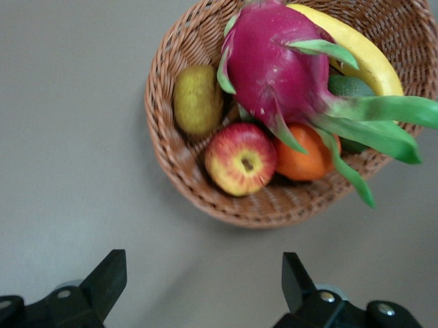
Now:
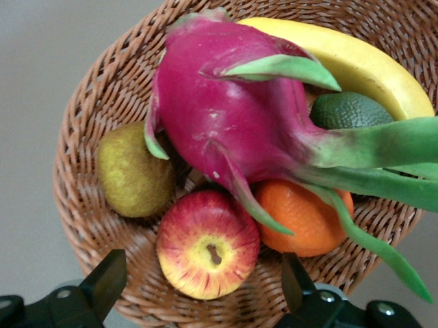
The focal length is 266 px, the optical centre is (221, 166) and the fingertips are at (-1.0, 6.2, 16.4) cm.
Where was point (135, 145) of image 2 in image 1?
[208, 81]
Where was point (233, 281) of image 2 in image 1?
[257, 184]
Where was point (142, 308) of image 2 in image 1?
[194, 191]
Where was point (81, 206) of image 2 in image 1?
[163, 116]
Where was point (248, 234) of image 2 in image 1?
[273, 155]
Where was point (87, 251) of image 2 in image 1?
[164, 146]
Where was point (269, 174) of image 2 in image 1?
[294, 118]
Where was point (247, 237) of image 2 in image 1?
[271, 157]
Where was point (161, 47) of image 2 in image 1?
[230, 12]
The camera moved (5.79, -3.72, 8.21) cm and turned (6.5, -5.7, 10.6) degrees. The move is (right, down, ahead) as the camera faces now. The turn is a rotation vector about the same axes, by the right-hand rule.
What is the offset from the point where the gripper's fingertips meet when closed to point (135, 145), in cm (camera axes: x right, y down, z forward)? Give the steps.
In image 1: (208, 81)
Lens distortion: small
Without the rotation = (208, 81) rotated by (-6.5, 5.7, -10.6) degrees = (222, 115)
Disparity in x = 222 - 135 = 87 px
Pixels from centre = 222 - 221 = 1 px
Depth = (focal length × move right - pixels from centre × move ahead) / disparity = (266 × 5.79 - 1 × 8.21) / 87 = (1540.14 - 8.21) / 87 = 1531.93 / 87 = 17.6 cm
Right of the camera = (x - centre x) × depth / focal length = (135 - 221) × 17.6 / 266 = -5.7 cm
Down from the camera = (y - centre y) × depth / focal length = (145 - 166) × 17.6 / 266 = -1.4 cm
Offset = (right, down, depth) - fingertips = (-5.7, -1.4, 17.6) - (-1.0, 6.2, 16.4) = (-4.7, -7.6, 1.2) cm
Between the fingers? no
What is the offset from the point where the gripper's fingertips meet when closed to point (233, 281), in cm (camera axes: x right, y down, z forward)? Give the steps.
In image 1: (257, 184)
Lens distortion: small
Without the rotation = (257, 184) rotated by (-6.5, 5.7, -10.6) degrees = (291, 205)
Disparity in y = 205 - 281 = -76 px
Pixels from centre = 205 - 166 = 39 px
Depth = (focal length × move down - pixels from centre × move ahead) / disparity = (266 × (-3.72) - 39 × 8.21) / (-76) = (-989.52 - 320.19) / (-76) = -1309.71 / (-76) = 17.2 cm
Right of the camera = (x - centre x) × depth / focal length = (233 - 221) × 17.2 / 266 = 0.8 cm
Down from the camera = (y - centre y) × depth / focal length = (281 - 166) × 17.2 / 266 = 7.4 cm
Offset = (right, down, depth) - fingertips = (0.8, 7.4, 17.2) - (-1.0, 6.2, 16.4) = (1.8, 1.2, 0.8) cm
Between the fingers? maybe
